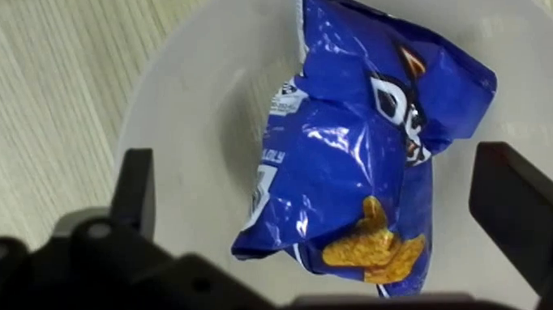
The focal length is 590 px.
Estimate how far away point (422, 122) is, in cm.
23.5
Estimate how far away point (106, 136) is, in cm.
33.1
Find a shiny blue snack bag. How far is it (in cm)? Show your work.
Location: (350, 142)
Opposite edges: (335, 276), (398, 19)
Span in pixels = √((398 − 335)² + (276 − 19)²) = 265 px
Actual span ≈ 11.1 cm
Distance = focal length × actual span ÷ span in pixels = 590 × 11.1 ÷ 265 = 24.7 cm
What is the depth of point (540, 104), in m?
0.28
